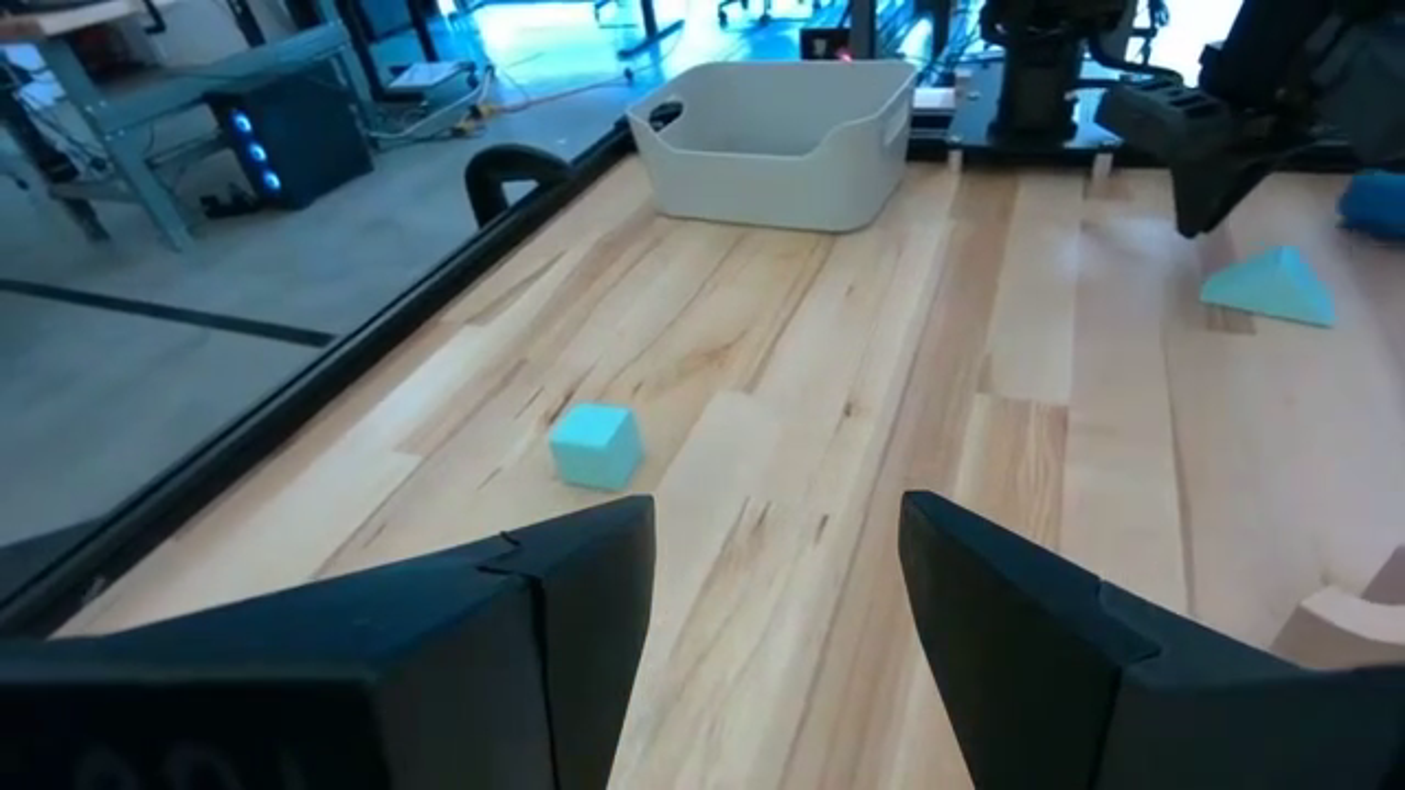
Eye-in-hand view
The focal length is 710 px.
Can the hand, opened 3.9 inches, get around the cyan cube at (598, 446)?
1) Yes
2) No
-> 1)
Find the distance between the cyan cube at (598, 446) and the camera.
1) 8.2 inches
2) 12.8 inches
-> 2)
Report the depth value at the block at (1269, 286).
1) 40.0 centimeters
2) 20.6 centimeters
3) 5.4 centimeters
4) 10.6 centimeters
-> 1)
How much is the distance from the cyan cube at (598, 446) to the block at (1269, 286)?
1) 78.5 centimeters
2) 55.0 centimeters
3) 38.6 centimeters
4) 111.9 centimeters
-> 3)
